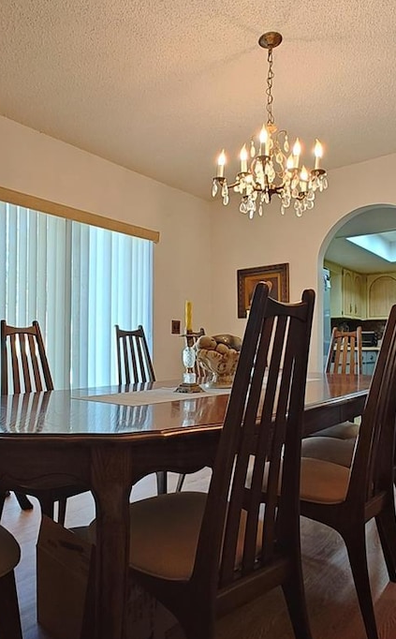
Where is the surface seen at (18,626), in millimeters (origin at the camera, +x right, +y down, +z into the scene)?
(-434, 735, 1159)

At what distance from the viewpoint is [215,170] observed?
4.13m

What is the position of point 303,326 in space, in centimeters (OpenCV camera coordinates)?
(27, 2, 120)

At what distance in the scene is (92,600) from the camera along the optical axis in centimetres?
143

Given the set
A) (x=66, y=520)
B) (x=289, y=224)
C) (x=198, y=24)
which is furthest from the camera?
(x=289, y=224)

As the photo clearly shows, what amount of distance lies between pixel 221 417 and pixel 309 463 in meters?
0.69

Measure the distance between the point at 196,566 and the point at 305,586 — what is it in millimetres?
1112

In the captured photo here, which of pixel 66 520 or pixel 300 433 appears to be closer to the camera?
pixel 300 433

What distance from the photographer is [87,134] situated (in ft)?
11.0

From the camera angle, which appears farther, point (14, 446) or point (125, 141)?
point (125, 141)

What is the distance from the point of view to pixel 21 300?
324 centimetres

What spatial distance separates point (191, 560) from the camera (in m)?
1.15

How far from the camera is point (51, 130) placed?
10.8 ft

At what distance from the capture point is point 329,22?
7.08 ft

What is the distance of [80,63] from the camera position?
2.48 m

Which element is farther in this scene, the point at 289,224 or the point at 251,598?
the point at 289,224

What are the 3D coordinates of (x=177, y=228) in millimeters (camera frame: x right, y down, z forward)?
(-207, -906, 4592)

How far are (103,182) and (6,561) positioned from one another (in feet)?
10.4

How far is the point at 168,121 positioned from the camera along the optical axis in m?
3.20

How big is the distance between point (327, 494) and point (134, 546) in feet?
2.40

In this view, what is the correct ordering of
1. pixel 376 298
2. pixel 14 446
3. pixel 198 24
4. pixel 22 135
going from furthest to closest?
pixel 376 298, pixel 22 135, pixel 198 24, pixel 14 446

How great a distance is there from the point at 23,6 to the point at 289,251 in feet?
9.83

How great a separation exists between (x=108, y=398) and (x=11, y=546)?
0.69 metres
